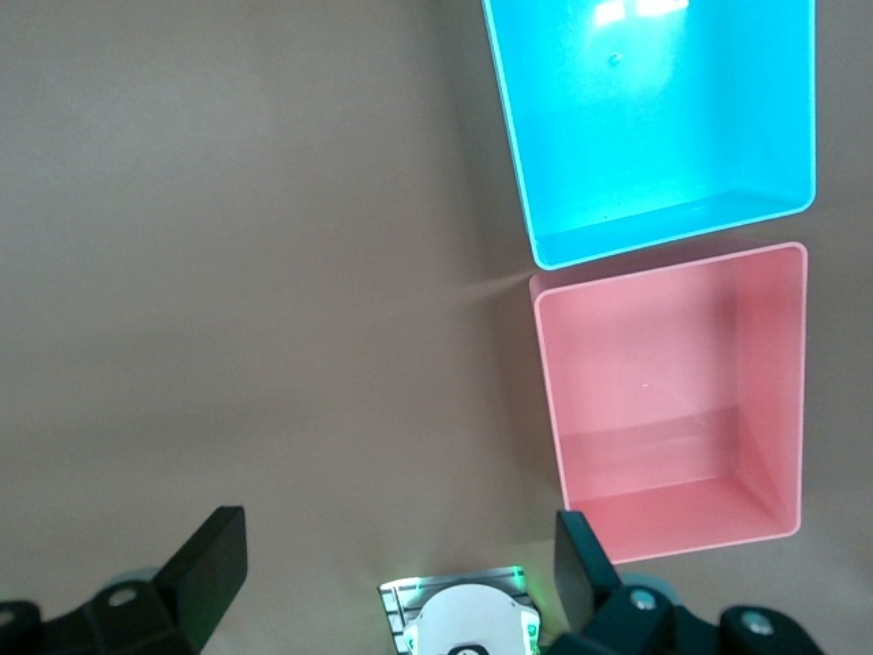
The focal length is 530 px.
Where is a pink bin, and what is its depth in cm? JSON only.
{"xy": [671, 347], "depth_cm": 59.8}
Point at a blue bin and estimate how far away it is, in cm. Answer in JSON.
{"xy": [662, 115], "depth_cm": 51.5}
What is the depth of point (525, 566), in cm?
70.6
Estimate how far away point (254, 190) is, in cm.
54.2
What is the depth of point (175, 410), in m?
0.626
